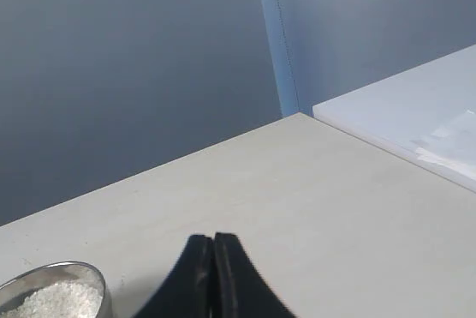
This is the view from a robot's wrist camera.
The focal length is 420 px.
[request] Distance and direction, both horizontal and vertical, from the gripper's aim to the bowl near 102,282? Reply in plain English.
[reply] To point right at the bowl near 102,282, I need to shift 9.2 cm left and 15.5 cm down.
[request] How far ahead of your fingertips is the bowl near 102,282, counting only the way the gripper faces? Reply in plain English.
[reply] The approach depth from the fingertips to the bowl near 102,282 is about 19.4 cm.
